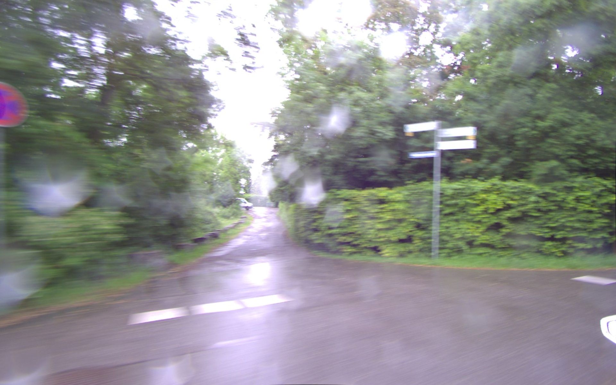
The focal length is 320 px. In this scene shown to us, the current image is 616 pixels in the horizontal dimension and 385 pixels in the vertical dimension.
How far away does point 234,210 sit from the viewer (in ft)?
147

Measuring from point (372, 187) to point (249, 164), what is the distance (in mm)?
37517

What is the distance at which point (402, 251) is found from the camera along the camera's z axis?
9611mm

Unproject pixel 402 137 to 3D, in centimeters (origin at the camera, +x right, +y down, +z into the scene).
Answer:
(313, -187, 1079)

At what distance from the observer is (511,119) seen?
8.82m

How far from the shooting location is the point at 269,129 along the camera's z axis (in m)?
20.5

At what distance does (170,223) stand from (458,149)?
37.3ft

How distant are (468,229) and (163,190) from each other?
11280 mm

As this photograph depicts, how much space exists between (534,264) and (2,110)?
405 inches

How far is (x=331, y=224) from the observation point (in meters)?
10.6

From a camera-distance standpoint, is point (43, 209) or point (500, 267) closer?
point (43, 209)

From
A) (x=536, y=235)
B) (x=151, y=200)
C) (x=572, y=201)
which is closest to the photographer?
(x=572, y=201)

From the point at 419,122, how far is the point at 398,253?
3.96 metres

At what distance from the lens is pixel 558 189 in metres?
7.92

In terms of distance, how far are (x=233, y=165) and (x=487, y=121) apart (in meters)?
39.3

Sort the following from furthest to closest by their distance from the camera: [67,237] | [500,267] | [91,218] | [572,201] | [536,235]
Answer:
[536,235] > [572,201] > [500,267] > [91,218] > [67,237]

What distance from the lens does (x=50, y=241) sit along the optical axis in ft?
16.7

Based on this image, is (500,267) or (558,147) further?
(558,147)

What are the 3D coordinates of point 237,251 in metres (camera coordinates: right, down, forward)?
(-2.79, 2.07, 12.08)

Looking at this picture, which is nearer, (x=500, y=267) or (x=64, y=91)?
(x=64, y=91)

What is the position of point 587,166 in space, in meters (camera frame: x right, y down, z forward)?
(7.30, -0.71, 8.31)

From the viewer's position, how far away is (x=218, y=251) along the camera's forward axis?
40.7 feet

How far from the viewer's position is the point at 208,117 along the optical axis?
1019cm
